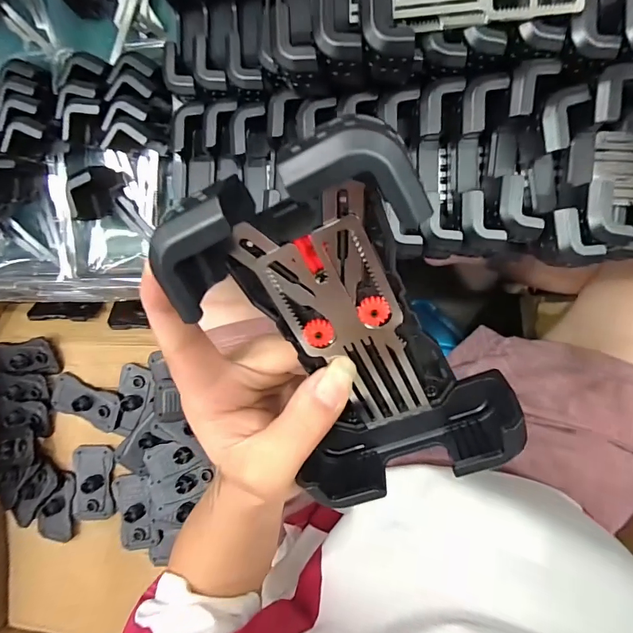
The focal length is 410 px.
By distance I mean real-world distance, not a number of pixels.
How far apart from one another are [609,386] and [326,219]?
406 mm

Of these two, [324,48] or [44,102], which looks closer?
[324,48]

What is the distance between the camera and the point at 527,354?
49.9cm

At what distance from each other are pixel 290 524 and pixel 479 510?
0.219 meters

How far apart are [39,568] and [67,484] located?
0.182 m

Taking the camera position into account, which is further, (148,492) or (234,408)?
(148,492)

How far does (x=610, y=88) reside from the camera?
21.7cm

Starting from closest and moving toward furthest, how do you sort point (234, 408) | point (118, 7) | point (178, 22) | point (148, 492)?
1. point (234, 408)
2. point (178, 22)
3. point (118, 7)
4. point (148, 492)

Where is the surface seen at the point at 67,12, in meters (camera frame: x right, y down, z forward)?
(-0.197, -0.240, 0.326)

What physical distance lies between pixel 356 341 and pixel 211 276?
6.3 cm

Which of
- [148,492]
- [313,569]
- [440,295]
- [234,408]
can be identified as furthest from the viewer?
[440,295]

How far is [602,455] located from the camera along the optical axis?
40.6 centimetres

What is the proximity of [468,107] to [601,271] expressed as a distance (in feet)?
1.038

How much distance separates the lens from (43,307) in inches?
26.26

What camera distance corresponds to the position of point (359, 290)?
159mm

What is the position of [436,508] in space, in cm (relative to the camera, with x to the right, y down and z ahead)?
(10.3, 16.5, 35.3)

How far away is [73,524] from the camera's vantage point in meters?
0.635

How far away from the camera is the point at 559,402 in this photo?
435mm

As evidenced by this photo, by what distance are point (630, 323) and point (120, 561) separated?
77.7 centimetres

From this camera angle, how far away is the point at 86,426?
622 mm

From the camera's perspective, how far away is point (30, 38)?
1.117ft

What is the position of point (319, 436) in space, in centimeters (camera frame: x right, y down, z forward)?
(0.1, 5.2, 17.9)

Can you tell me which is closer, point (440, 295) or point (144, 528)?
point (144, 528)
